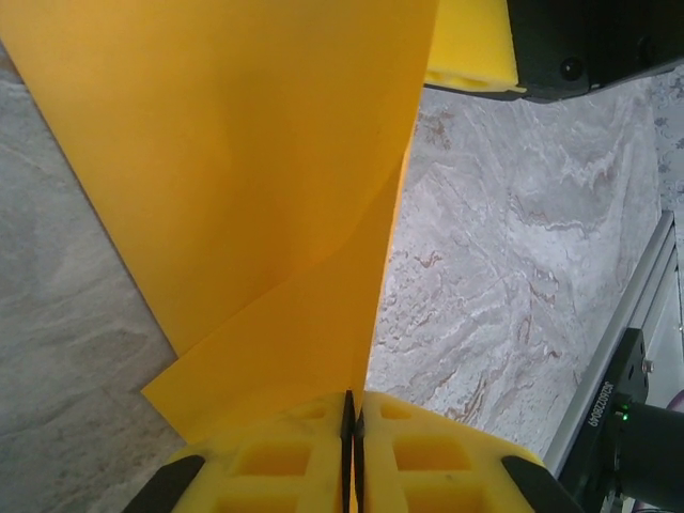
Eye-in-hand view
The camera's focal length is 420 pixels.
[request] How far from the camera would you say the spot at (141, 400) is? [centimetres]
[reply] 8.5 centimetres
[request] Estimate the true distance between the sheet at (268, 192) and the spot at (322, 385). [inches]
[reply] 2.0 inches
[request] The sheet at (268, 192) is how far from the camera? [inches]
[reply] 4.0 inches
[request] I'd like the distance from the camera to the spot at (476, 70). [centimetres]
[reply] 10.5 centimetres
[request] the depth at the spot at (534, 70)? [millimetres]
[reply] 106 millimetres
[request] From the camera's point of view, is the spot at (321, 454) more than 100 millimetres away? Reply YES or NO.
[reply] NO
